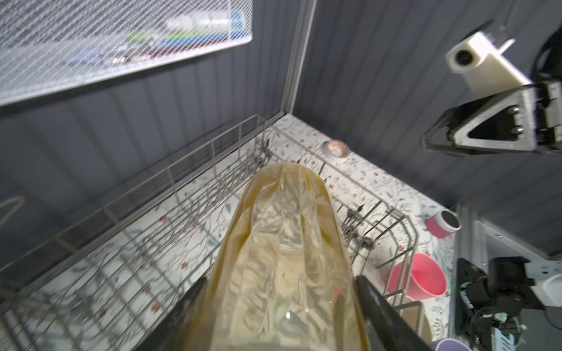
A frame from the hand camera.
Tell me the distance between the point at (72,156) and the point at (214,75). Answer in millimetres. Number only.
317
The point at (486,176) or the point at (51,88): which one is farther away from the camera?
point at (486,176)
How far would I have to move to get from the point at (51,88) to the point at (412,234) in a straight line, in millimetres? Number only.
761
